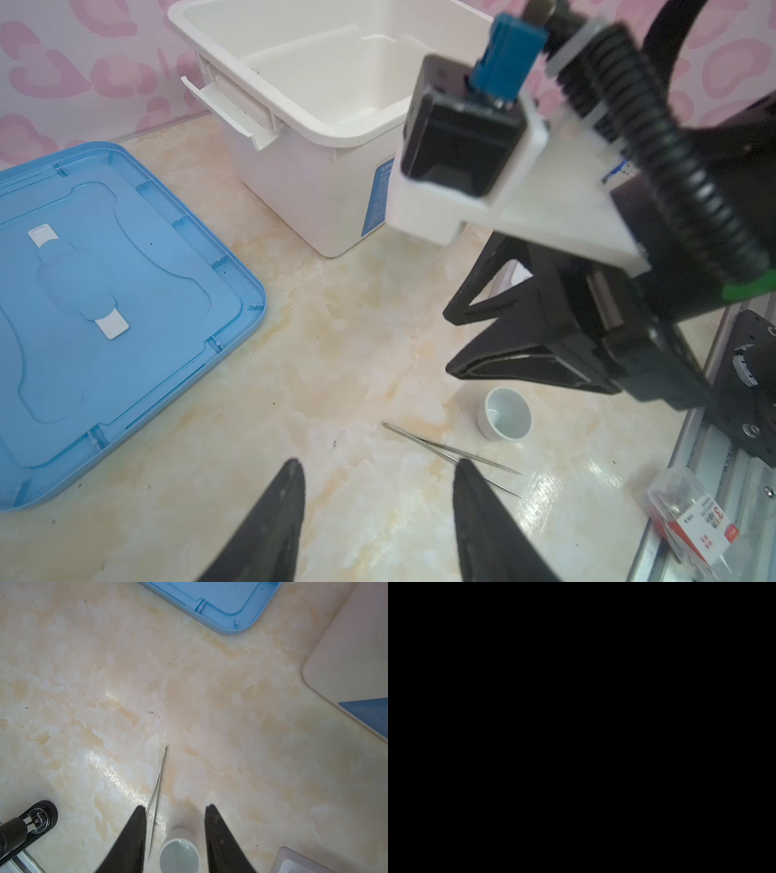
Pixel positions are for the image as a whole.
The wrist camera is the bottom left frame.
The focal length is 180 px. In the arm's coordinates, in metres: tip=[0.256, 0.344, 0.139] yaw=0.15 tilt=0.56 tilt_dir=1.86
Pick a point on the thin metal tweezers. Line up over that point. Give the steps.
Thin metal tweezers: pixel (157, 788)
Spot straight below the gripper: (181, 766)
Gap right in the image ≈ -0.029 m
Gap up in the image ≈ -0.026 m
Image right, in the arm's axes = (cos(yaw), sin(yaw)) = (cos(0.15), sin(0.15)) = (0.989, 0.149)
Image up, in the arm's axes = (-sin(yaw), cos(yaw)) = (-0.149, 0.989)
Move = gap right × image right + gap up × image up = -0.029 × (0.989, 0.149) + (-0.026) × (-0.149, 0.989) = (-0.025, -0.030) m
Goal = tip + move = (0.256, 0.344) + (-0.025, -0.030) = (0.231, 0.314) m
Distance to move = √((-0.025)² + (-0.030)²) = 0.039 m
Lined up before moving (within 0.02 m)? 0.039 ≥ 0.02, so no
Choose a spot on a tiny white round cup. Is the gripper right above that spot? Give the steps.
Tiny white round cup: pixel (179, 854)
Spot straight below the gripper: (181, 766)
Gap right in the image ≈ -0.002 m
Gap up in the image ≈ -0.096 m
Image right, in the arm's axes = (cos(yaw), sin(yaw)) = (cos(0.15), sin(0.15)) = (0.989, 0.149)
Image up, in the arm's axes = (-sin(yaw), cos(yaw)) = (-0.149, 0.989)
Move = gap right × image right + gap up × image up = -0.002 × (0.989, 0.149) + (-0.096) × (-0.149, 0.989) = (0.012, -0.095) m
Goal = tip + move = (0.256, 0.344) + (0.012, -0.095) = (0.268, 0.249) m
Distance to move = √(0.012² + (-0.095)²) = 0.096 m
Lined up (within 0.02 m)? 0.096 ≥ 0.02, so no
